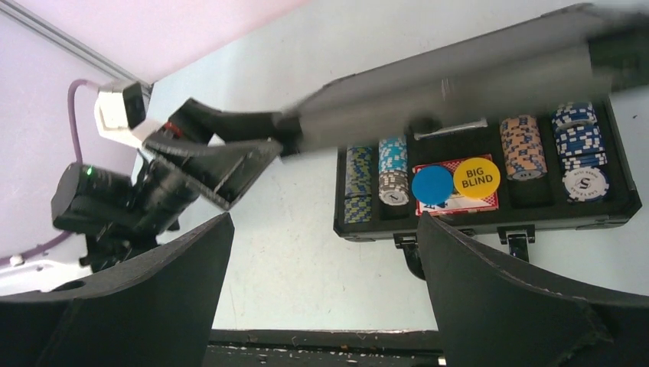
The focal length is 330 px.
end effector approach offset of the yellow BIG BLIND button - 6.4in
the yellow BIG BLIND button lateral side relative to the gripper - right
